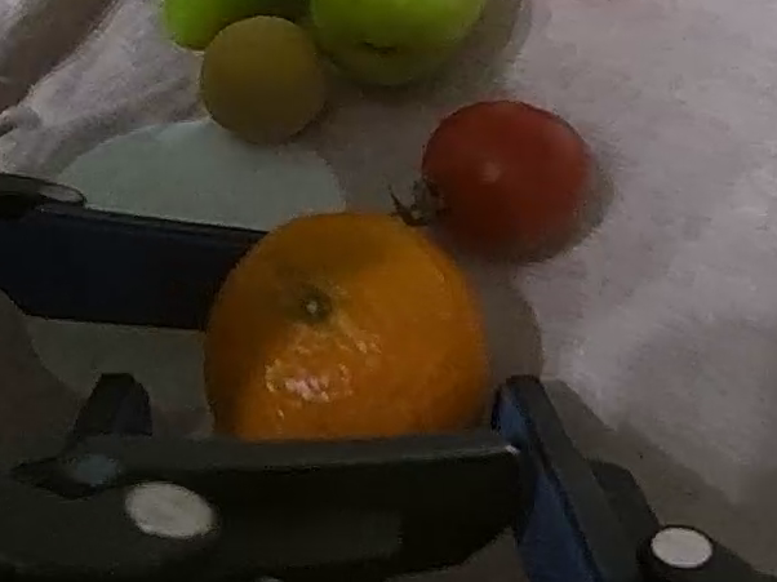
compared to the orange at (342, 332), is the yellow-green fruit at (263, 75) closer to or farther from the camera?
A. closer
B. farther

B.

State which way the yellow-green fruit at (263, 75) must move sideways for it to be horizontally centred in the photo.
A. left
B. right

B.

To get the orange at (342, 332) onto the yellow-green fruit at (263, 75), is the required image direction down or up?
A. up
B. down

A.

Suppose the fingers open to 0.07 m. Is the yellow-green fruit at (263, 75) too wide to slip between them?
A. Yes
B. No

B.

